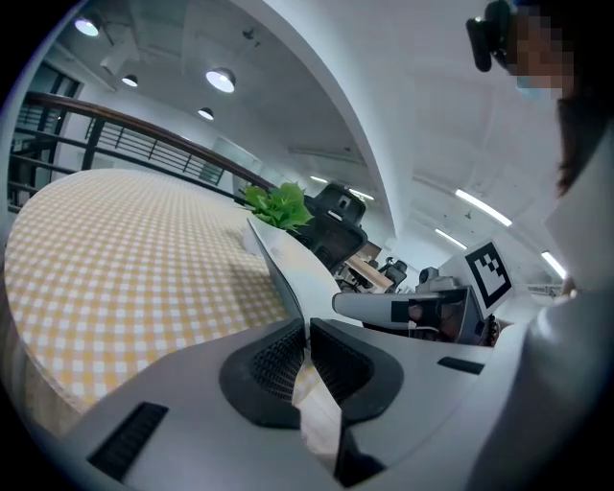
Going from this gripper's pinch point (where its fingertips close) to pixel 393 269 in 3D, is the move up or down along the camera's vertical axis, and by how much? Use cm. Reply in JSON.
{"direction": "down", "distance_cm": 47.2}

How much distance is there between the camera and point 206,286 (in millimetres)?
195

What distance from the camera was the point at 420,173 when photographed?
9.492 feet

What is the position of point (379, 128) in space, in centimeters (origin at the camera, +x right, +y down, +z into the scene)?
(102.2, -167.0, 156.7)

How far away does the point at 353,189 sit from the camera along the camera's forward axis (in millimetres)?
5306

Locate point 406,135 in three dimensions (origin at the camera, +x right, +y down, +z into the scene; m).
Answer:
(1.926, -2.151, 2.057)

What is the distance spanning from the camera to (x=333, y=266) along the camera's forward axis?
100.6 centimetres

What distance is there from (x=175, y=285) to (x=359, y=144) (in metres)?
2.314

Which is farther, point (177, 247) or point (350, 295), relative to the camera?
point (177, 247)

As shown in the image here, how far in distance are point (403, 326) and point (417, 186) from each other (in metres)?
4.871

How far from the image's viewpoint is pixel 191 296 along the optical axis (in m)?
0.162

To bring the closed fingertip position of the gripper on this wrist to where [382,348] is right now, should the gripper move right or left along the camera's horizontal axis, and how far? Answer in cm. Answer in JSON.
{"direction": "right", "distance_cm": 3.0}

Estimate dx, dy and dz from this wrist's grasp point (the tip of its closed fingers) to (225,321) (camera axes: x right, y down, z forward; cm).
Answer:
(-11.4, 4.6, 5.4)

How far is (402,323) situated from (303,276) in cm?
34.2

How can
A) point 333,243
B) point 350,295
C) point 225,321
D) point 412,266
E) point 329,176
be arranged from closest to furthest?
point 350,295
point 225,321
point 333,243
point 412,266
point 329,176

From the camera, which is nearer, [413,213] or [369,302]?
[369,302]

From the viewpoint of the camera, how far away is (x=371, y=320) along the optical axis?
0.393ft

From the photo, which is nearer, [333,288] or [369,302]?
[369,302]

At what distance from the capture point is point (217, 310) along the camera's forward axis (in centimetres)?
17.1

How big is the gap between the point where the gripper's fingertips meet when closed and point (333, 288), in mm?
389

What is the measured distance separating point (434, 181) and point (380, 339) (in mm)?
4522

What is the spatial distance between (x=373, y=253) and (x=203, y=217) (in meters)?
5.815

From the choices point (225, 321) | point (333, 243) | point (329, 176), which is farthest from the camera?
point (329, 176)

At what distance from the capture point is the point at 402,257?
190.66 inches

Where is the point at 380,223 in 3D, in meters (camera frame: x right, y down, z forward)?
(2.962, -0.918, 5.412)

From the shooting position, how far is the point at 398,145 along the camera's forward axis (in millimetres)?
2112

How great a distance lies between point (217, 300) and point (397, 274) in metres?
3.538
